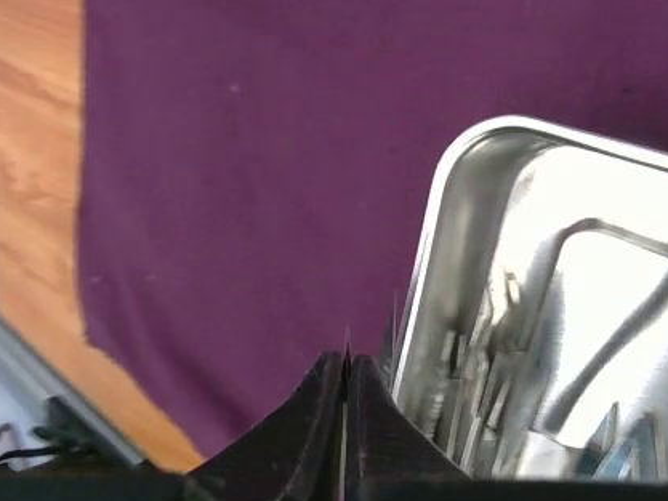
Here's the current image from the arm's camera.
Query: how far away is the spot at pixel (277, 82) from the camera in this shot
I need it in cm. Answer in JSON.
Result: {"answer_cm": 33.1}
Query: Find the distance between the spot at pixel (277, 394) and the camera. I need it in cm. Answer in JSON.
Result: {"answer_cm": 36.5}
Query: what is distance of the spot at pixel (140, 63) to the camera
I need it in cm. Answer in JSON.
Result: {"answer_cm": 41.4}
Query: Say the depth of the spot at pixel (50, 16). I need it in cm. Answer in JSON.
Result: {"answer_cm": 49.8}
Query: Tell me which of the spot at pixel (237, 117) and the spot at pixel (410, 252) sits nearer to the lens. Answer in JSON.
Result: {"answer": "spot at pixel (410, 252)"}
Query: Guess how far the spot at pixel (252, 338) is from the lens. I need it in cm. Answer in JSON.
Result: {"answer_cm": 37.5}
